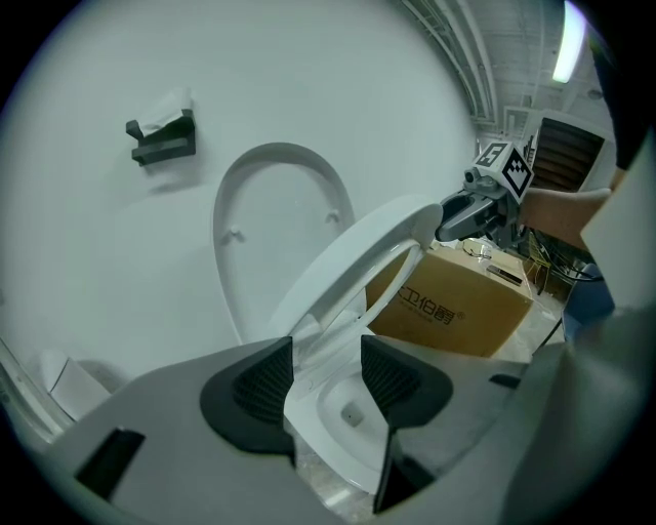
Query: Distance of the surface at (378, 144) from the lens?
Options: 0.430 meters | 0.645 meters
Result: 0.645 meters
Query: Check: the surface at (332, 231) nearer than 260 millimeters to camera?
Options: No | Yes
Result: No
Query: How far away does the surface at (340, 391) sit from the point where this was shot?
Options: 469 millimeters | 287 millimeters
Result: 469 millimeters
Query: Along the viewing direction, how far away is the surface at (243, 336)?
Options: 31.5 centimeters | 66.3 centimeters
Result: 31.5 centimeters
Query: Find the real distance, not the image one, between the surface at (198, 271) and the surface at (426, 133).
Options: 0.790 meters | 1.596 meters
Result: 1.596 meters
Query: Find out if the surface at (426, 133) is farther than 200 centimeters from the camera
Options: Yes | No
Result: No
